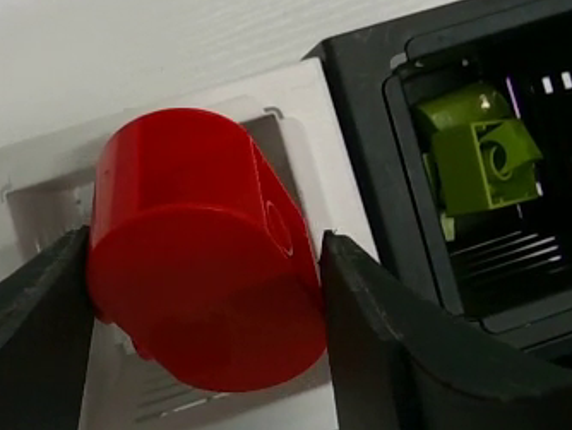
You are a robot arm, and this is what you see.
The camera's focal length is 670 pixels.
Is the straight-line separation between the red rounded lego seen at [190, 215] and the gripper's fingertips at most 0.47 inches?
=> no
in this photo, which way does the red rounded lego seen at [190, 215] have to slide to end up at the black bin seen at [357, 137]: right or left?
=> right
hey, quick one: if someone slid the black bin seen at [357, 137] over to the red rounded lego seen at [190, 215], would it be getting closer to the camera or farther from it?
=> closer
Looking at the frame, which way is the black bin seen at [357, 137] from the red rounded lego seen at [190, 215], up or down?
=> up
